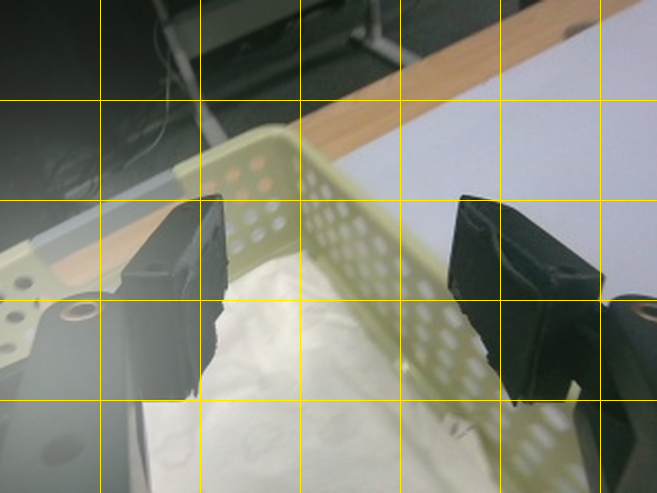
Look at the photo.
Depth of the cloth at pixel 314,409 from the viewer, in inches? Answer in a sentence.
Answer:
The estimated depth of the cloth at pixel 314,409 from the camera is 7.7 inches.
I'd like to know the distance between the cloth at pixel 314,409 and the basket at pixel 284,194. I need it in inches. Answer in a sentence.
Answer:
The 3D distance between the cloth at pixel 314,409 and the basket at pixel 284,194 comes to 5.0 inches.
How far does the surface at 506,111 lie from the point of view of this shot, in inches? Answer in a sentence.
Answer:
Relative to the camera, the surface at 506,111 sits at a depth of 13.9 inches.
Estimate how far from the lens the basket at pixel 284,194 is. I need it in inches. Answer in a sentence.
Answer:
In this image, the depth of the basket at pixel 284,194 is roughly 10.5 inches.
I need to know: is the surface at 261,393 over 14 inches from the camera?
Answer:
nope
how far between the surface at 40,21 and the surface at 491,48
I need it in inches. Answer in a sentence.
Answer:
Measured in 3D, the distance from the surface at 40,21 to the surface at 491,48 is 51.0 inches.
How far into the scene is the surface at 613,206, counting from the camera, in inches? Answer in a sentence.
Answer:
The camera depth at the surface at 613,206 is 10.9 inches.
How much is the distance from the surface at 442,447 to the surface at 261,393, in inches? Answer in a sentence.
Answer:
The segment joining the surface at 442,447 and the surface at 261,393 has a length of 3.2 inches.
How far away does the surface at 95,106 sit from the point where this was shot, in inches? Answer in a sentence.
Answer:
The distance between the lens and the surface at 95,106 is 54.2 inches.
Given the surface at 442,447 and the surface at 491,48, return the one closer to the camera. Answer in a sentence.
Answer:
Looking at the surface at 442,447 and the surface at 491,48, the camera sits closer to the surface at 442,447.
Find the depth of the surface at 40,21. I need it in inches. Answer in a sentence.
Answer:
In camera coordinates, the surface at 40,21 has a depth of 47.1 inches.
